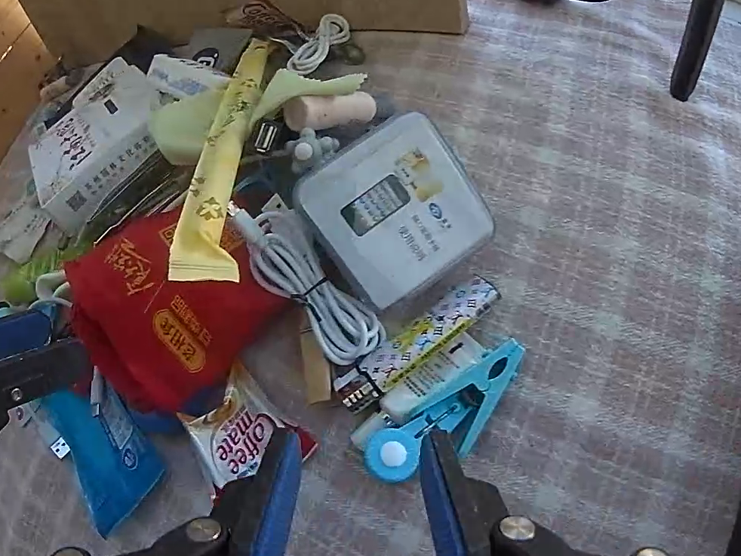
> From the camera's view, does putting your hand on the left side of the blue clip and pushing move the blue clip toward the coffee creamer sachet at pixel (236, 444)?
no
> If the photo were rotated 180 degrees, would the blue clip be to the left or right of the coffee creamer sachet at pixel (236, 444)?
left
